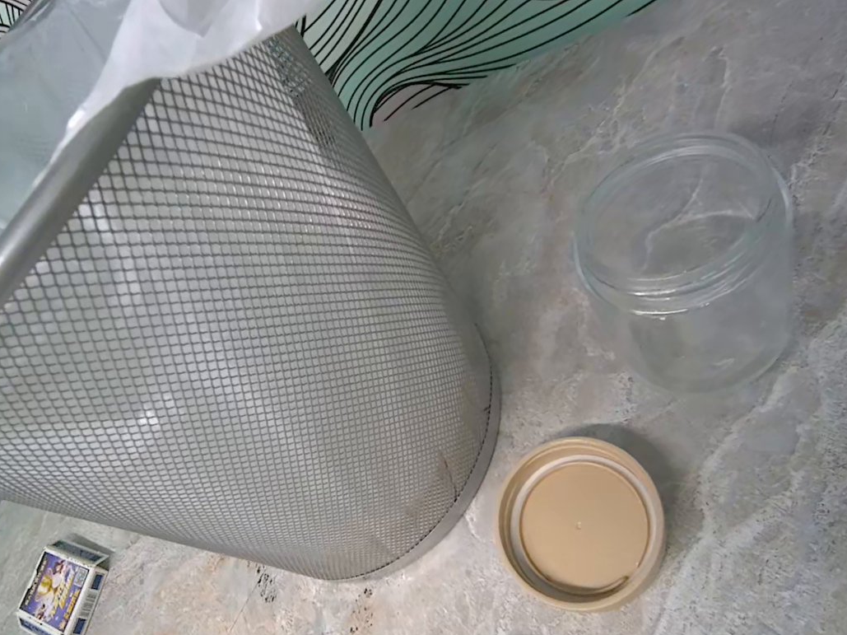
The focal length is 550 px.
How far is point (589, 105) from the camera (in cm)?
43.0
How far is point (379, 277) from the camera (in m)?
0.229
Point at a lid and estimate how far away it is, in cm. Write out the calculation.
Location: (580, 499)
Opposite edges: (500, 523), (663, 523)
Apparent size = 663 − 500 = 163 px
Real size ≈ 8.1 cm
Distance = focal length × real size ÷ apparent size = 550 × 8.1 ÷ 163 = 27.3 cm
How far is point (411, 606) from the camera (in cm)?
33.7
